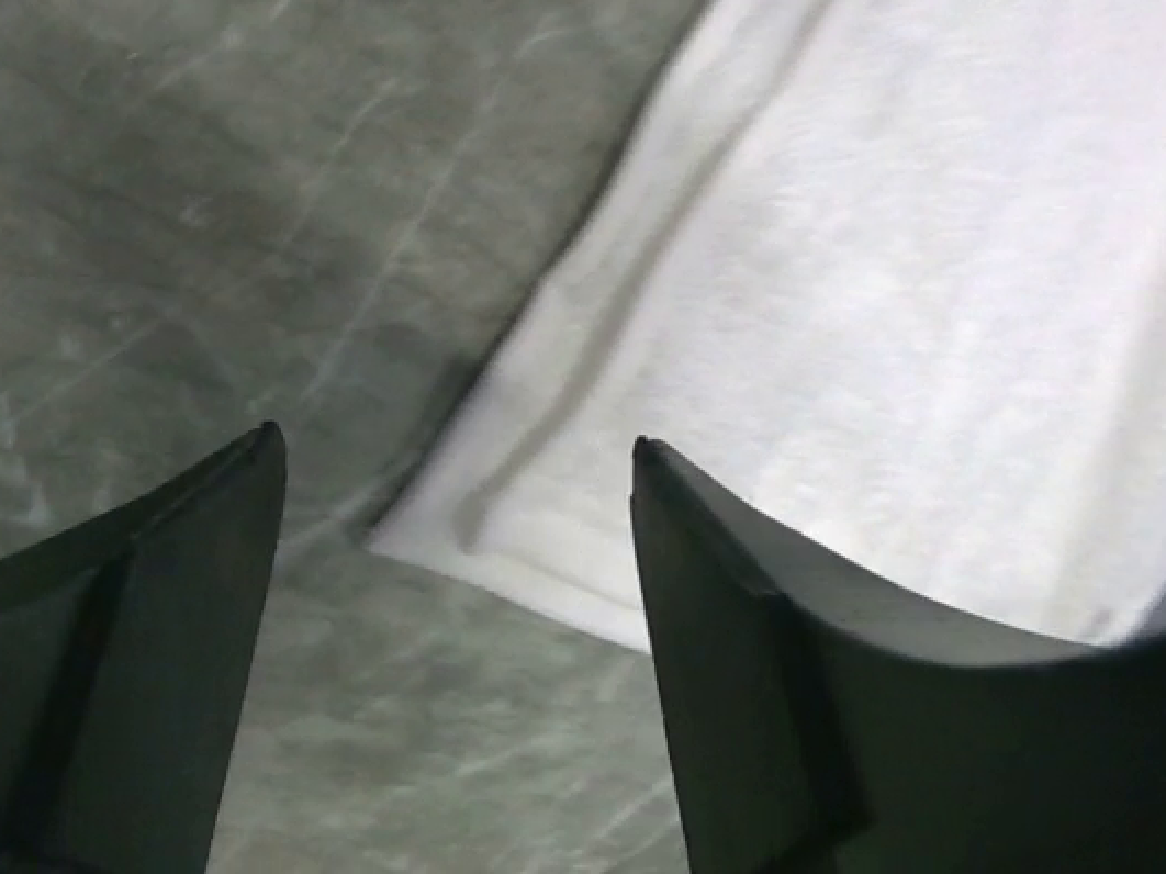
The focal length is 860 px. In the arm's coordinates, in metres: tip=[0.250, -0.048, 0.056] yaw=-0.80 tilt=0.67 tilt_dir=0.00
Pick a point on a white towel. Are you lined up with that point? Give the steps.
White towel: pixel (881, 269)
Spot straight below the gripper: (353, 346)
Offset right in the picture ~ 0.148 m
Offset up in the picture ~ 0.001 m
Picture right, in the arm's axes = (cos(yaw), sin(yaw)) = (cos(-0.80), sin(-0.80)) = (0.697, -0.717)
Picture up, in the arm's axes = (-sin(yaw), cos(yaw)) = (0.717, 0.697)
Move = offset right * picture right + offset up * picture up = 0.148 * (0.697, -0.717) + 0.001 * (0.717, 0.697) = (0.104, -0.105) m
Target = tip + move = (0.250, -0.048) + (0.104, -0.105) = (0.354, -0.153) m
Distance to move = sqrt(0.104**2 + (-0.105)**2) = 0.148 m
Lined up (within 0.02 m)? 0.148 >= 0.02, so no
